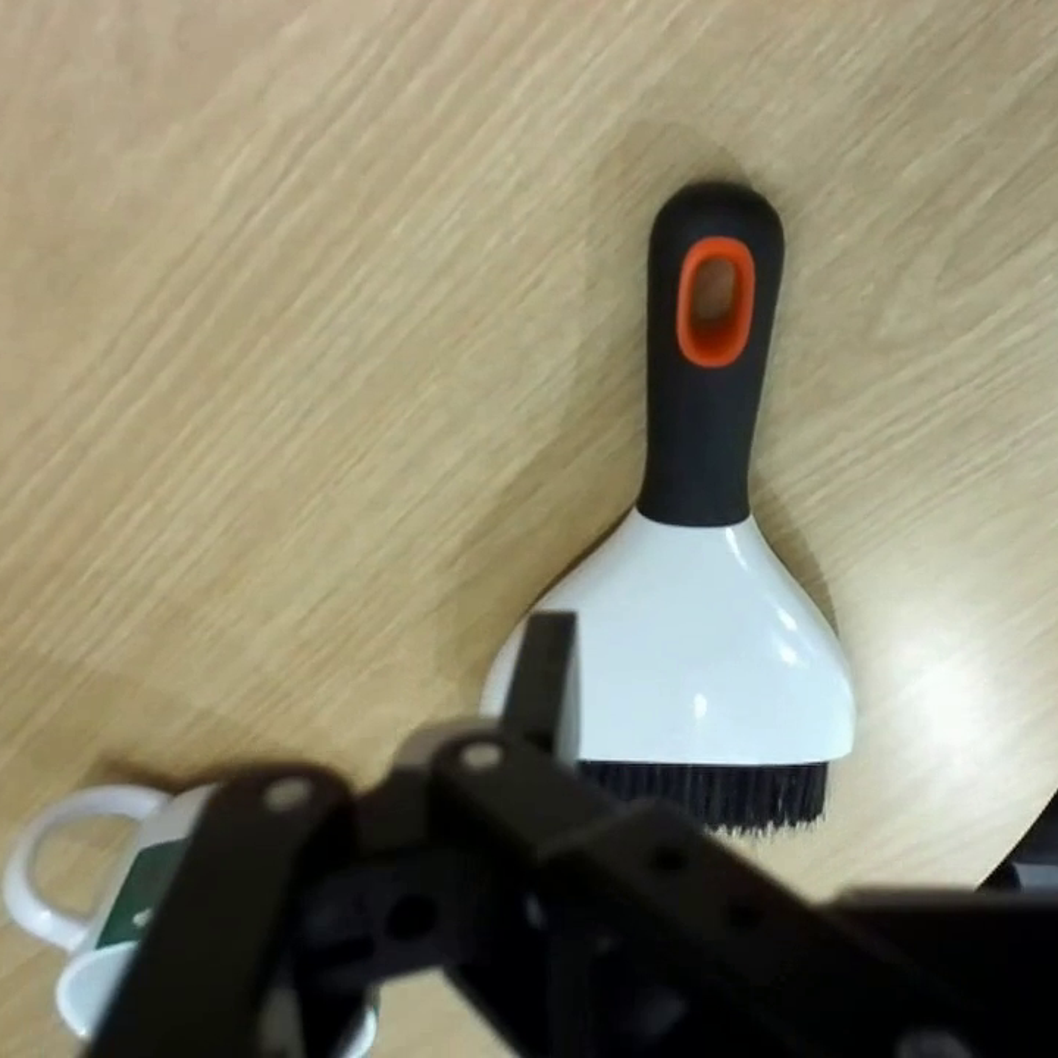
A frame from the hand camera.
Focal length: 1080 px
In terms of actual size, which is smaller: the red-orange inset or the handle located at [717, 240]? The red-orange inset.
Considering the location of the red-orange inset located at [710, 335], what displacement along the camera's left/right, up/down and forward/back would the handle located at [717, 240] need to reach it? 0.1 cm to the left, then 2.2 cm down, then 1.6 cm forward.
